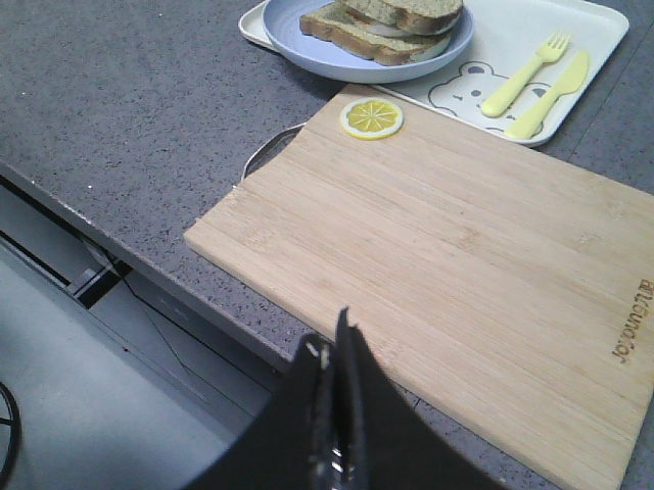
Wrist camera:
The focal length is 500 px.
the surface at [180, 460] compared to the surface at [534, 408], nearer: the surface at [534, 408]
3D dist the surface at [534, 408] to the surface at [171, 451]: 101.0 cm
distance from camera to the surface at [171, 451]: 111.6 cm
proximity winner the surface at [46, 355] vs the surface at [113, 63]: the surface at [113, 63]
depth reading for the surface at [430, 379]: 31.6 cm
the surface at [643, 306] camera depth: 33.8 cm
